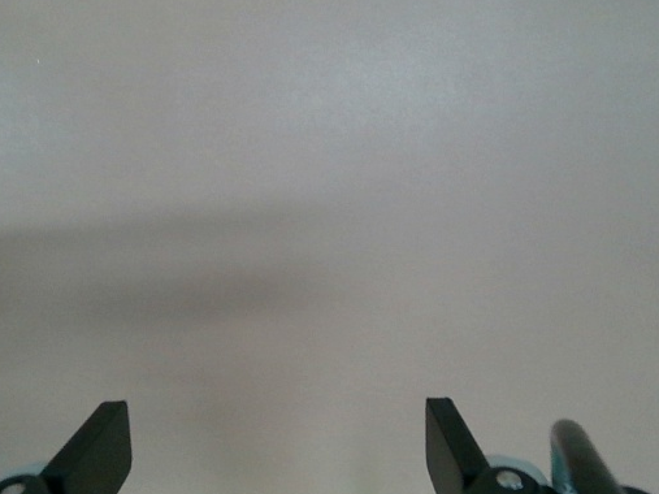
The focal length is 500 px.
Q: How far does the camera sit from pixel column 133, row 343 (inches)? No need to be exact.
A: 25
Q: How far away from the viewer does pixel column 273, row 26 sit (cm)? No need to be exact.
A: 56
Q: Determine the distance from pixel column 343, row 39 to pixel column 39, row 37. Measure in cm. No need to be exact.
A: 35
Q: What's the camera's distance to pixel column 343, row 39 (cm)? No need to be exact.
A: 57
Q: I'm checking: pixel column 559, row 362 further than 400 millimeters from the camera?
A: Yes
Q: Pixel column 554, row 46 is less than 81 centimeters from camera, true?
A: Yes
